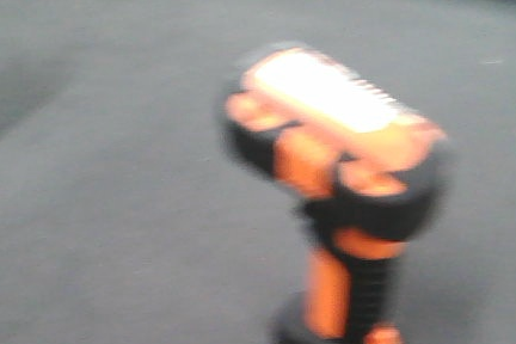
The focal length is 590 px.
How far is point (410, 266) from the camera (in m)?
0.436
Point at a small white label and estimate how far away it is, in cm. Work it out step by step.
Location: (314, 81)
Edges: (269, 60), (392, 119)
Apparent size = √((392 − 269)² + (119 − 60)²) = 136 px
Real size ≈ 6.1 cm
Distance = focal length × real size ÷ apparent size = 590 × 6.1 ÷ 136 = 26.5 cm
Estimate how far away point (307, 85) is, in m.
0.262
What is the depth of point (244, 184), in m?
0.514
